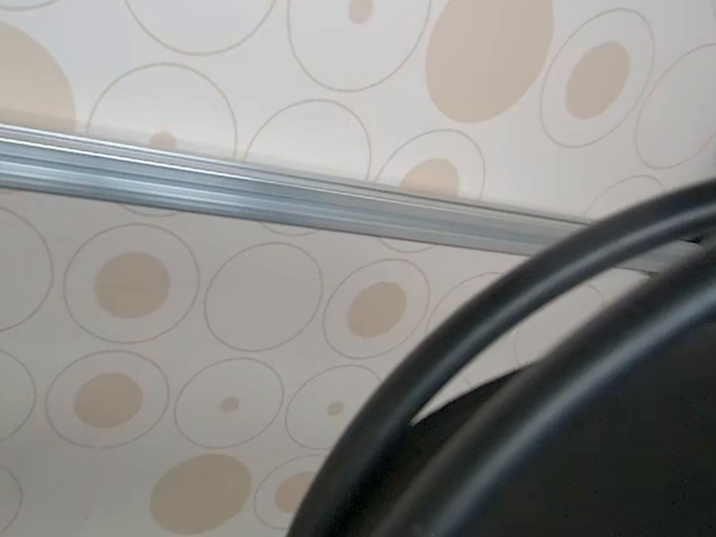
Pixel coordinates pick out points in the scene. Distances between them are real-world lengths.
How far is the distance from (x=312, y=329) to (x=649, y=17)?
35.5 cm

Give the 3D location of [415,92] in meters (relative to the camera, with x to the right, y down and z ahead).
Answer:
(0.039, -0.121, 0.519)

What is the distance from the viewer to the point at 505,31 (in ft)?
1.726

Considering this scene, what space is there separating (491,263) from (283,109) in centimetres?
26.0

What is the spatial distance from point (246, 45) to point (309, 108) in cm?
6.4

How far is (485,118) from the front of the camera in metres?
0.556

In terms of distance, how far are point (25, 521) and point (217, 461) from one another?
183 mm

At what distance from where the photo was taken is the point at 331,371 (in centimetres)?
63.2

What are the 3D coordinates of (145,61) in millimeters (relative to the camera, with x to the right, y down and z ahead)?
(-139, -123, 425)

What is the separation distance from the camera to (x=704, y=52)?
619mm

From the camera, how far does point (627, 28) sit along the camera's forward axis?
57.2cm

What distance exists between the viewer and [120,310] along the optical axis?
507mm

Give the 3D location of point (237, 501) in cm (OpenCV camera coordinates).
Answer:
(-12.8, 22.6, 66.9)

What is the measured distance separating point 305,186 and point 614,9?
0.274 m

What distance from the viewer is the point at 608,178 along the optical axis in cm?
64.6

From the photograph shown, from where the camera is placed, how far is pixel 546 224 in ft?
1.992

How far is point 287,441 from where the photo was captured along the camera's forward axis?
0.656 meters
